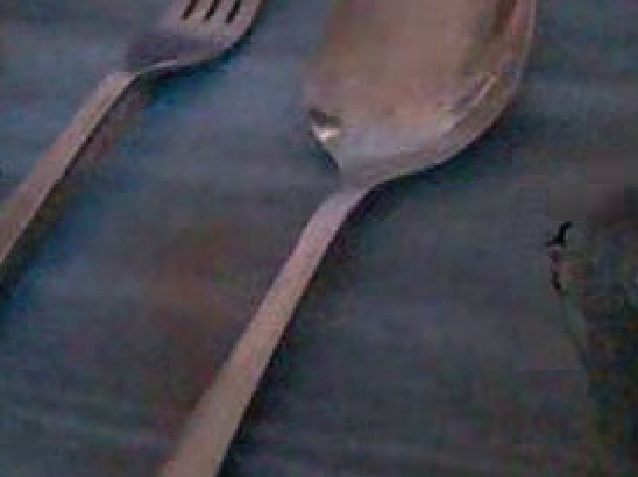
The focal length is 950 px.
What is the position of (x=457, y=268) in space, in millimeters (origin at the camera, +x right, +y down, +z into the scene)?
(23, 5, 162)

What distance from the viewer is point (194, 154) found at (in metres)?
0.198

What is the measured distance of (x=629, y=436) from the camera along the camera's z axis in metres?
0.091

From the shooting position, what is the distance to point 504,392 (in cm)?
14.5

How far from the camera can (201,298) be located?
169 millimetres

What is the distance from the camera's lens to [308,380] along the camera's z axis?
152 mm

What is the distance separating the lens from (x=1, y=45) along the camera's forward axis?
0.824ft

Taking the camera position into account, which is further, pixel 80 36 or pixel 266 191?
pixel 80 36

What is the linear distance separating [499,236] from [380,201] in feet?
0.074

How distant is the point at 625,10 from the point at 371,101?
66mm

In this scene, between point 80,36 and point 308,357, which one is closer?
point 308,357

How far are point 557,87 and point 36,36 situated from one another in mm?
140

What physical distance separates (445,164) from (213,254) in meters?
0.047

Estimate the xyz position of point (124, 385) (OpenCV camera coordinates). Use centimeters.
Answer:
(-3.3, 2.5, 15.8)

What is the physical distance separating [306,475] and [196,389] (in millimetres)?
25

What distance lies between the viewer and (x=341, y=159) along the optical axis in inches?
6.92

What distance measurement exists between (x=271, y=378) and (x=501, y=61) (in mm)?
75

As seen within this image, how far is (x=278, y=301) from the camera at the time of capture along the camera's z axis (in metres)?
0.156

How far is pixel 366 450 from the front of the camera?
0.465 ft

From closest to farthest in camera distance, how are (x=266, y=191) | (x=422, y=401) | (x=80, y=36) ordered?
(x=422, y=401) → (x=266, y=191) → (x=80, y=36)

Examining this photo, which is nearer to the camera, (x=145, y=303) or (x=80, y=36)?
(x=145, y=303)

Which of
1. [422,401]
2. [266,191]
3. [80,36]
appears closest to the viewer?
[422,401]

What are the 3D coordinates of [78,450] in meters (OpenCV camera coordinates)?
(-0.039, 0.034, 0.151)
